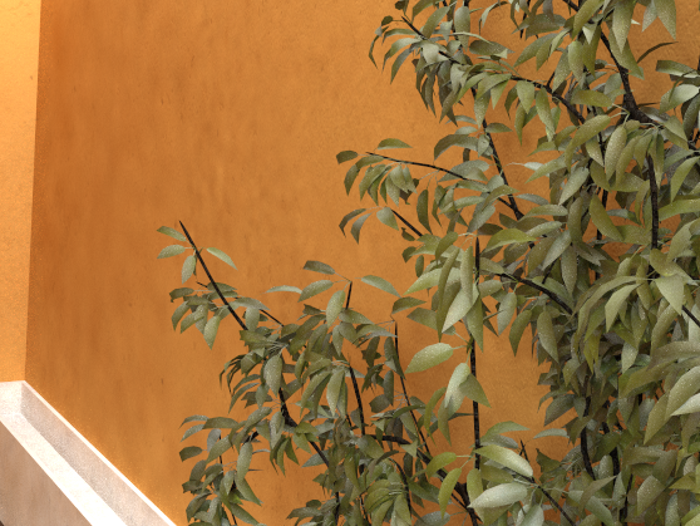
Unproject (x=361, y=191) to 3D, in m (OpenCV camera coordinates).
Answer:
(0.02, -0.13, 2.02)

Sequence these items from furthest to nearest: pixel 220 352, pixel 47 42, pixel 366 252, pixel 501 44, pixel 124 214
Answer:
pixel 47 42, pixel 124 214, pixel 220 352, pixel 366 252, pixel 501 44

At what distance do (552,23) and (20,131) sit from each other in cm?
341

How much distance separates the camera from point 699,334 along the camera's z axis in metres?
1.37

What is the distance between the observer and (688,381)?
1.25 m

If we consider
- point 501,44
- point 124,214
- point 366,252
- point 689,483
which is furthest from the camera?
point 124,214

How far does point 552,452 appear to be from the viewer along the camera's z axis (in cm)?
215

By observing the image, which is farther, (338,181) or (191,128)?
(191,128)

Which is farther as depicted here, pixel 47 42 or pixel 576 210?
pixel 47 42

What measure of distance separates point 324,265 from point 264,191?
115cm

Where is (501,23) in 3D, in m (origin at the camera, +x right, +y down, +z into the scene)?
(0.30, -0.47, 2.21)

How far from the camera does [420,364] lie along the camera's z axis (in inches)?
61.1

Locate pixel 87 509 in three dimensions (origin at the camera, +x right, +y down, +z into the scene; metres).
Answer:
(-0.94, 0.88, 3.97)

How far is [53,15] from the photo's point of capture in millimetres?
4473

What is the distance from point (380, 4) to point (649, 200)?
1.12 m

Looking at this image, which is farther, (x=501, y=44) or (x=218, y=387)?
(x=218, y=387)

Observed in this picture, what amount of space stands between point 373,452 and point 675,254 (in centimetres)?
71

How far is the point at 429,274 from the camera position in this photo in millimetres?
1500

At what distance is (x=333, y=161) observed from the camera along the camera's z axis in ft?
8.98

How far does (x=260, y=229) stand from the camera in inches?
120

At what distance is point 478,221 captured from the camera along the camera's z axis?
6.26 feet

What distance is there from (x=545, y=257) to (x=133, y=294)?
7.65ft

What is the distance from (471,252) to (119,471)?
2.80m
